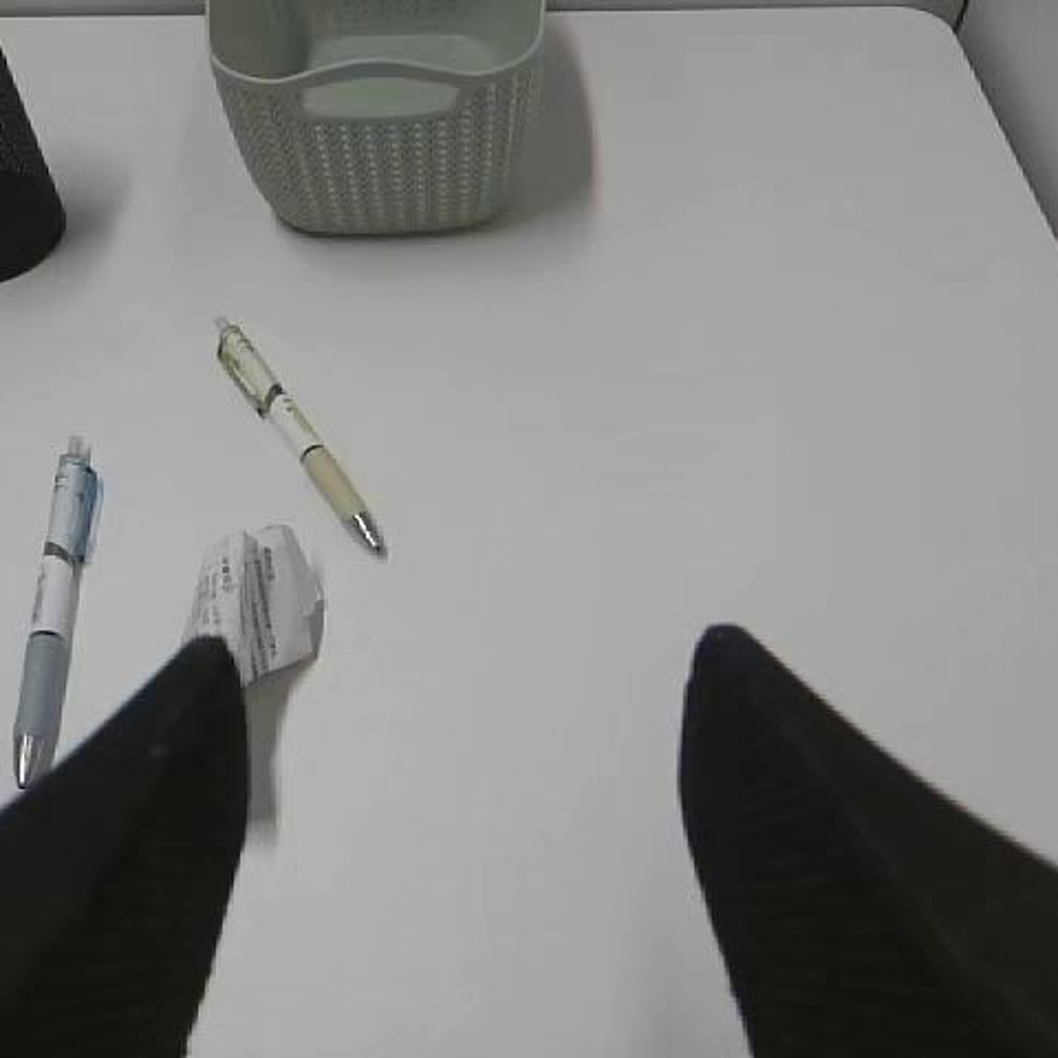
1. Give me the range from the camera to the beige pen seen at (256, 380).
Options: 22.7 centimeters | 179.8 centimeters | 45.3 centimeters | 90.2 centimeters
45.3 centimeters
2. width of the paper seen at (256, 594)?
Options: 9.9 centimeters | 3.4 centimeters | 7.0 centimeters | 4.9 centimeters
4.9 centimeters
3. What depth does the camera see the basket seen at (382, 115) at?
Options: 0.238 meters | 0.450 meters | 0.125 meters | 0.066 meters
0.450 meters
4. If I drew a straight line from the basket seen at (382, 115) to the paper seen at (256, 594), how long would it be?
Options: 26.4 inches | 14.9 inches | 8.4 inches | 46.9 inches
8.4 inches
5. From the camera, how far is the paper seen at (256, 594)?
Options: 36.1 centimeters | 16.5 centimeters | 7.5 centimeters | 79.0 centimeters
36.1 centimeters
